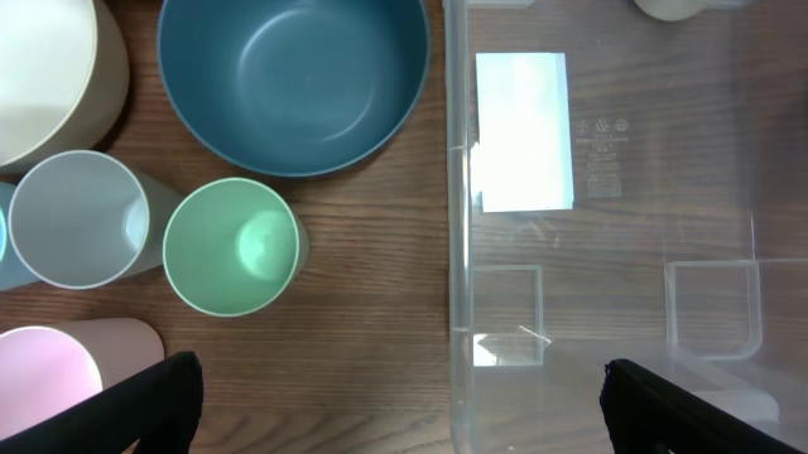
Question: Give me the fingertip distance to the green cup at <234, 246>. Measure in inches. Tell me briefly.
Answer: 9.5 in away.

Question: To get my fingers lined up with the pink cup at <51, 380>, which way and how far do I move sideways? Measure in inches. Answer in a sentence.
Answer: I'd say 9.2 in to the left.

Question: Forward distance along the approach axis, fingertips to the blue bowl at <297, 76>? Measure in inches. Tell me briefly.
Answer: Roughly 10.4 in.

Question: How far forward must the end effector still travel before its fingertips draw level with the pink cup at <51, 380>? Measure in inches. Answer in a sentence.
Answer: I'd say 4.9 in.

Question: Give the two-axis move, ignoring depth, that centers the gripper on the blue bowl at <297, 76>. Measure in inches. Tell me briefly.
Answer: 3.3 in to the left and 1.5 in up, roughly.

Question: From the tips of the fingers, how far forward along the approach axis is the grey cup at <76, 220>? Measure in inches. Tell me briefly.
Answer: Close to 6.6 in.

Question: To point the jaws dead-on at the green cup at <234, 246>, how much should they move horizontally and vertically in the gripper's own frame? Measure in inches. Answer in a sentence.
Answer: To center the green cup at <234, 246> on the tool axis, the gripper moves 5.0 in to the left and 2.8 in down.

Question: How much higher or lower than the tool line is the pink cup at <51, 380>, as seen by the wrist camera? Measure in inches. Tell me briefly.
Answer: Looks like 5.3 in down.

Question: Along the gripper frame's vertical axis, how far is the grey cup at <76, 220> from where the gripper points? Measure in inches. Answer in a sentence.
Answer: The TCP, moving up or down in gripper coordinates to center on the grey cup at <76, 220>, needs to go 1.5 in down.

